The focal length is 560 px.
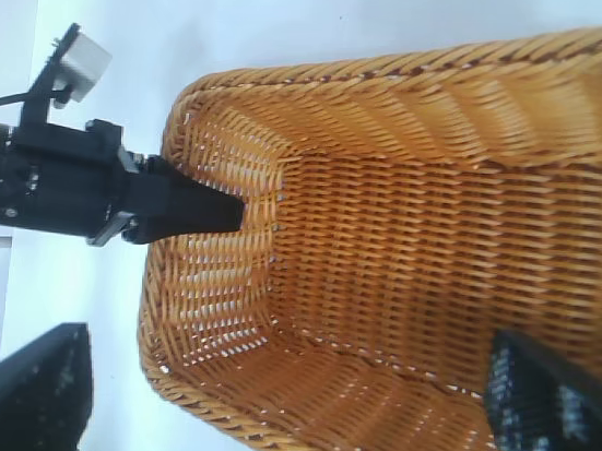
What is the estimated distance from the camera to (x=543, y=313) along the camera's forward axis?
0.263 m

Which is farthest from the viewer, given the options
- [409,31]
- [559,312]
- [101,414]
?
[101,414]

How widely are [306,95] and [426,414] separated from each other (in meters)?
0.167

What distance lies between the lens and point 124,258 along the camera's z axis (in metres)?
0.493

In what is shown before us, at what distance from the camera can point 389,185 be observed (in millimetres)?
322

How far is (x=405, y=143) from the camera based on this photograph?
0.972ft

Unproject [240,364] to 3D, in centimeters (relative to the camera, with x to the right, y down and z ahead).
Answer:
(-3.6, 8.4, 34.0)

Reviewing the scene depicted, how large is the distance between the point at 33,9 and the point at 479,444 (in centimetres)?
65.9

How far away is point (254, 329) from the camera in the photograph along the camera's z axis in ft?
1.216

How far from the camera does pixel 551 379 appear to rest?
0.098 meters

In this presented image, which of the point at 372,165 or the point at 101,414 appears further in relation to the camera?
the point at 101,414

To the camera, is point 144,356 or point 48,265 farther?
point 48,265

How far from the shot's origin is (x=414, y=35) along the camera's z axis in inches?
12.73

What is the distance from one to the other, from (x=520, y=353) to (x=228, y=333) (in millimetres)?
273

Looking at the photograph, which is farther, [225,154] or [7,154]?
[225,154]

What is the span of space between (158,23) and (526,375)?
46.7 cm

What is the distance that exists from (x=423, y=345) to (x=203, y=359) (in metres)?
0.132

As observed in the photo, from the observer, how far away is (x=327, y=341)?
34.2 cm

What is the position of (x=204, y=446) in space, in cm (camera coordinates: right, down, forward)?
(-6.9, 15.8, 40.5)

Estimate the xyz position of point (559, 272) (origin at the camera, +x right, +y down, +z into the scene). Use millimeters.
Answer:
(118, 21, 260)

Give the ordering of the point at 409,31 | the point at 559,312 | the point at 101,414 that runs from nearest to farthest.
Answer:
the point at 559,312
the point at 409,31
the point at 101,414

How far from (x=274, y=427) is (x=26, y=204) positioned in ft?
0.530

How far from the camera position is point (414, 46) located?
32.2cm
